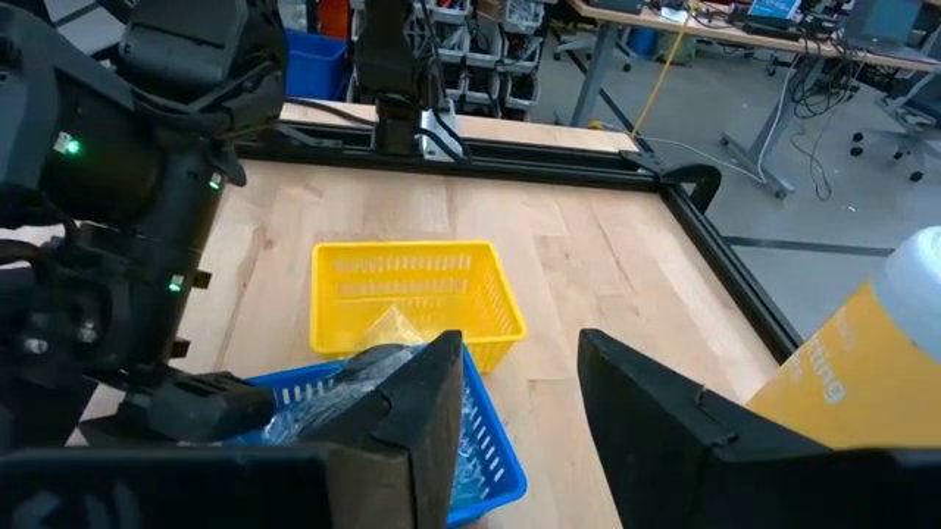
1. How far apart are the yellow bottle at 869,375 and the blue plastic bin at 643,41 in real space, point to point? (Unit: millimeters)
They're about 4875 mm apart.
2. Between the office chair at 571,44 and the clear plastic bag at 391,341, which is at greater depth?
Probably the office chair.
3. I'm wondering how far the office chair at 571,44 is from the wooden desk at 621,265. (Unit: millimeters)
Just about 4070 mm.
